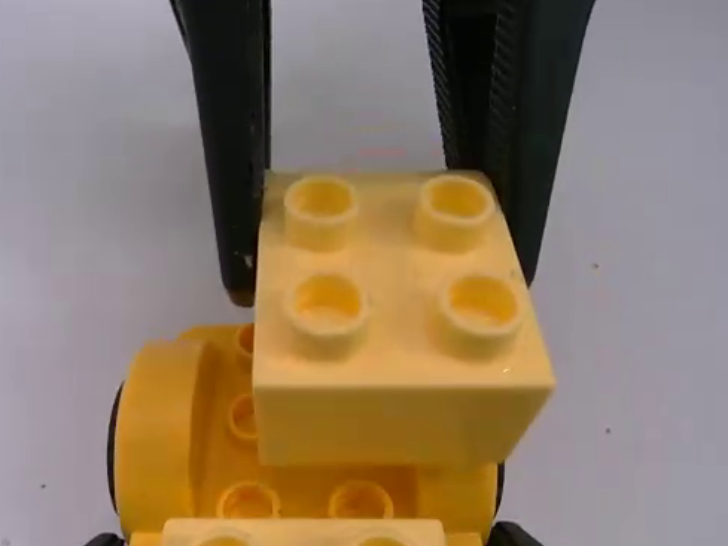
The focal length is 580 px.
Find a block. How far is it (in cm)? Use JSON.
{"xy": [401, 354], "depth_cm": 6.3}
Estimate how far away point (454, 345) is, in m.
0.062
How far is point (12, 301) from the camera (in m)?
0.146
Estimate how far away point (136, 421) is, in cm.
8.6
